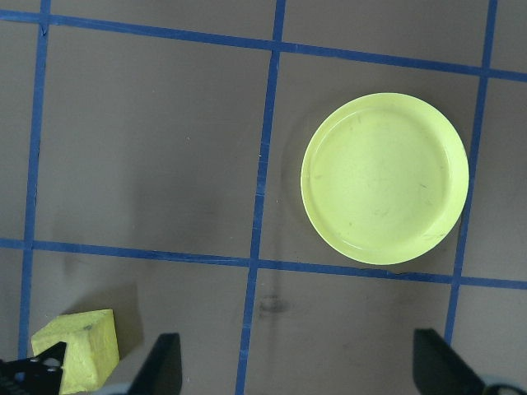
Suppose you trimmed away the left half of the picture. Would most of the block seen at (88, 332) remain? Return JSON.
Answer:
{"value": "no"}
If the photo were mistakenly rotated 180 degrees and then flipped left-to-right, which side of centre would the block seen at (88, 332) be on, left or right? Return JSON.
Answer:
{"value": "left"}
